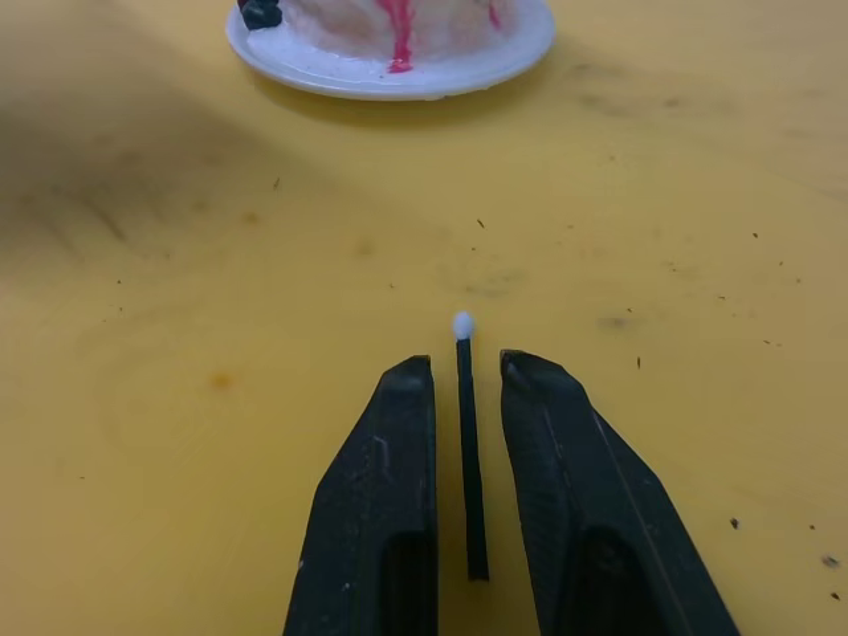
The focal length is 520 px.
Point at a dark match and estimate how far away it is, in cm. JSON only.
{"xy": [468, 451], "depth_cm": 10.1}
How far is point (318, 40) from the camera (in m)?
0.176
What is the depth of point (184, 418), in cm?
10.5
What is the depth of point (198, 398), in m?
0.108
